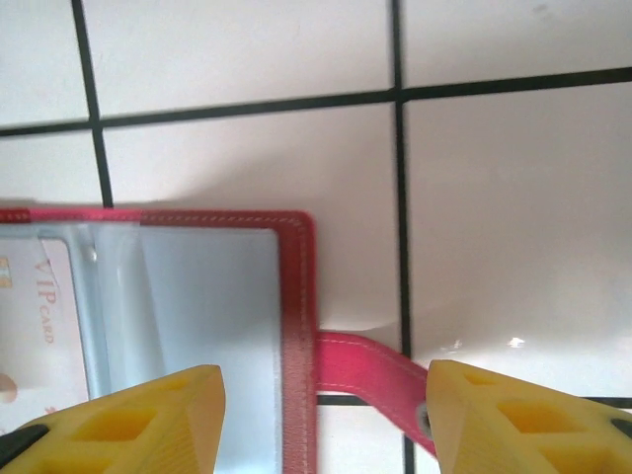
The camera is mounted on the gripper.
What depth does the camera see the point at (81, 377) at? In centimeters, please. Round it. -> 14 centimeters
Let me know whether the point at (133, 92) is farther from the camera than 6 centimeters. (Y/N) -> Y
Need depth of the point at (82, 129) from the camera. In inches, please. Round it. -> 5 inches
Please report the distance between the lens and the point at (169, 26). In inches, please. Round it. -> 5 inches
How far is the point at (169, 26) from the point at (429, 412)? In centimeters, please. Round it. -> 13 centimeters
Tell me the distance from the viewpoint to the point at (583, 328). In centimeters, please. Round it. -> 12 centimeters
